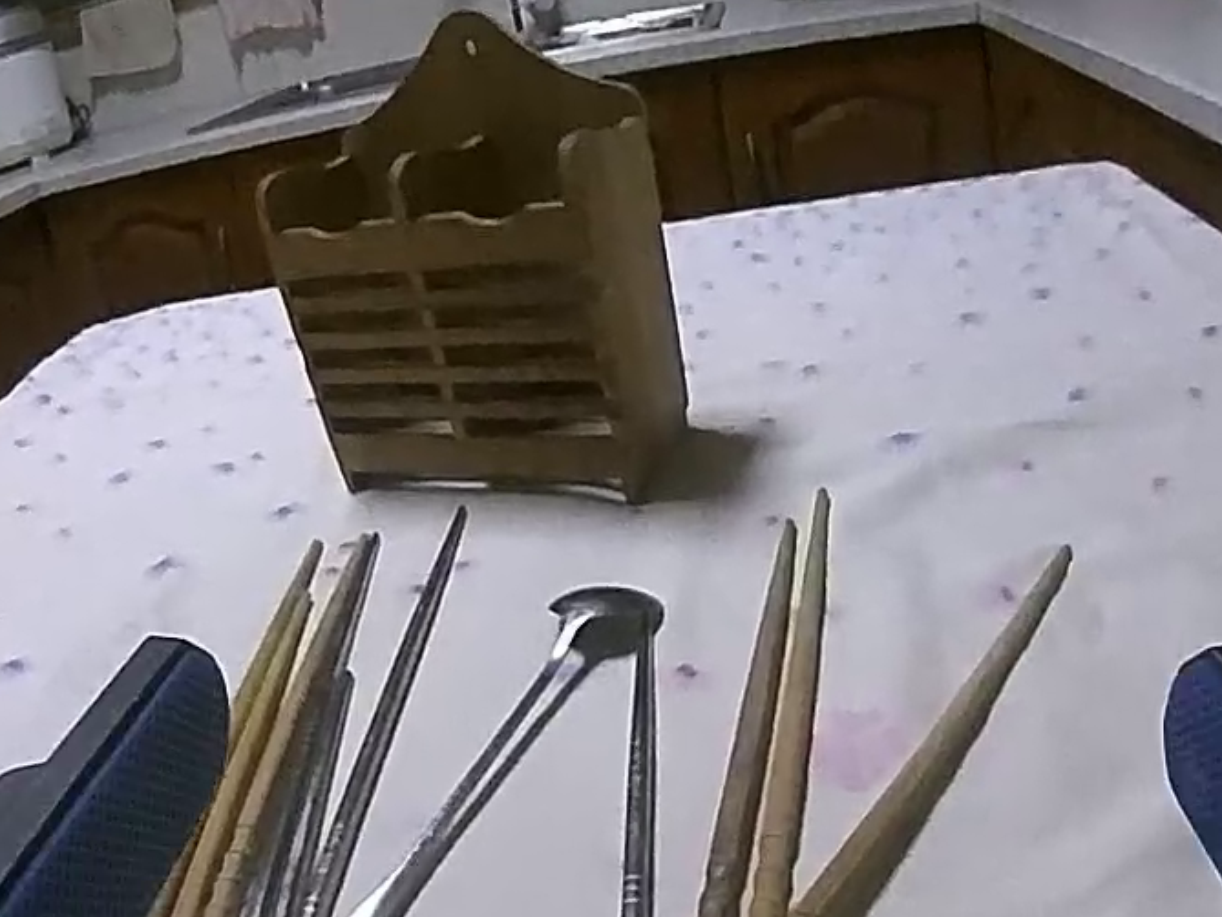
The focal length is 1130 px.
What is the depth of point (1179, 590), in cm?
29.8
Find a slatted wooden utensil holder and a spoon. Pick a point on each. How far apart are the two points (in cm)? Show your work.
Slatted wooden utensil holder: at (479, 300), depth ≈ 40.5 cm
Spoon: at (600, 621), depth ≈ 34.3 cm
Gap across the image ≈ 11.2 cm
Depth gap = 40.5 - 34.3 = 6.2 cm
Distance = sqrt(gap across the image^2 + depth gap^2) = sqrt(11.2^2 + 6.2^2) = 12.8 cm
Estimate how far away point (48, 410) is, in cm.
62.1
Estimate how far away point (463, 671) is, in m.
0.33
